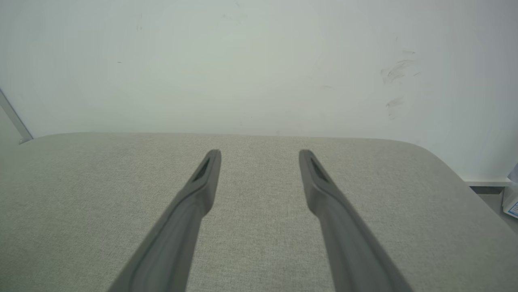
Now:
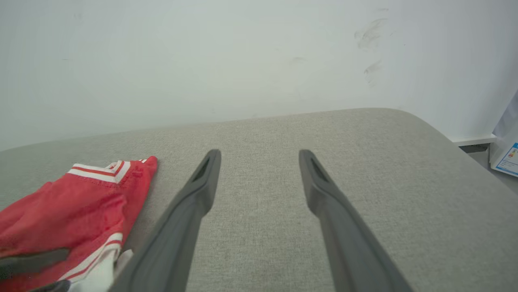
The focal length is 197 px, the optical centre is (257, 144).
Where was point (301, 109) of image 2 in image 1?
[322, 132]
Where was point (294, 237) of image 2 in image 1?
[318, 244]
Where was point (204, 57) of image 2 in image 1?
[242, 76]
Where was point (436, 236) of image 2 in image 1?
[440, 260]
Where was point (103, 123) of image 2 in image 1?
[140, 121]
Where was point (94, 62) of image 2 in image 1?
[144, 67]
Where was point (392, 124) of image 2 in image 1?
[409, 158]
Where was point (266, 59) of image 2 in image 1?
[296, 83]
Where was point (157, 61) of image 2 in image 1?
[199, 74]
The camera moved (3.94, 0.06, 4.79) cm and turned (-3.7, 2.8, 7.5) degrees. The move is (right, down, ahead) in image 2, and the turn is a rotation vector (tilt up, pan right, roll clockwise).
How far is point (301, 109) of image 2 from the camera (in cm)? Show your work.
Match in image 1: (322, 132)
Lens distortion: small
With the camera's turn undone = (322, 132) rotated by (3.7, -2.8, -7.5) degrees = (309, 112)
Parallax in x = 309 - 301 = 8 px, too small to triangulate
Depth ~ 63.4 cm
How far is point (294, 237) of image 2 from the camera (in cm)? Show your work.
Match in image 1: (318, 244)
Lens distortion: small
With the camera's turn undone = (318, 244) rotated by (3.7, -2.8, -7.5) degrees = (317, 219)
Parallax in x = 317 - 294 = 23 px
Pixels from centre = 317 - 257 = 60 px
Depth = (focal length * move right - pixels from centre * move ahead) / parallax = (197 * 3.94 - 60 * 4.79) / 23 = (776.18 - 287.4) / 23 = 488.78 / 23 = 21.3 cm
